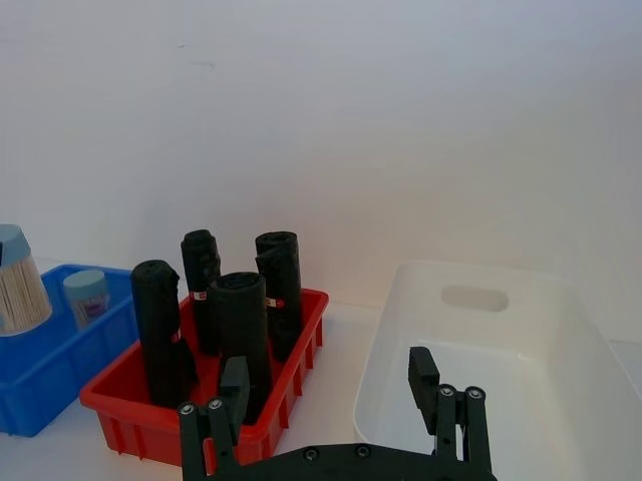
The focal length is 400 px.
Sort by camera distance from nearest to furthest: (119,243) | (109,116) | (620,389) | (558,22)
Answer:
(620,389) < (558,22) < (109,116) < (119,243)

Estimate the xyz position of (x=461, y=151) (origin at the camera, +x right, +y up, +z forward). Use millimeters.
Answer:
(176, 110, 487)

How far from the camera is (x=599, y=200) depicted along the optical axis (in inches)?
18.14

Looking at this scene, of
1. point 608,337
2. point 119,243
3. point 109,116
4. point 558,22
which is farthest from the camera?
point 119,243

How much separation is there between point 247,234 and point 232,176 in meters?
0.097

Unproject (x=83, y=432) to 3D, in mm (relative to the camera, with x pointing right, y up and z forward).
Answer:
(-238, -194, 395)

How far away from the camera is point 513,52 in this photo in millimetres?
430

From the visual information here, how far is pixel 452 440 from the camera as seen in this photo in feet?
0.398

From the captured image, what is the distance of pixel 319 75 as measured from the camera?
0.501m

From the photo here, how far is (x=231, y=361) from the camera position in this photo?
6.26 inches

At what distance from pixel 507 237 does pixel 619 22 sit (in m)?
0.253

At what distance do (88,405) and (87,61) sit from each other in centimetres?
50.1

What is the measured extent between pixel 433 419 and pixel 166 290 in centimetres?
29.7

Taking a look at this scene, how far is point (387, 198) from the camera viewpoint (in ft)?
1.773

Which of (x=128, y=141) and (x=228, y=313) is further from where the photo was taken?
(x=128, y=141)

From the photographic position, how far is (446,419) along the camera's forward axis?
0.421 ft

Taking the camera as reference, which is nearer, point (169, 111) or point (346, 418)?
point (346, 418)

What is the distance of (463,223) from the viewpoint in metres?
0.523

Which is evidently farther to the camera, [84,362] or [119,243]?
[119,243]

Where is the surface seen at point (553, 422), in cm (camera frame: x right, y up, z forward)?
(23.4, -18.2, 39.1)

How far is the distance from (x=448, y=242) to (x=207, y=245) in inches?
12.51

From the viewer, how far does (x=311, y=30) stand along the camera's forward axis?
18.95 inches
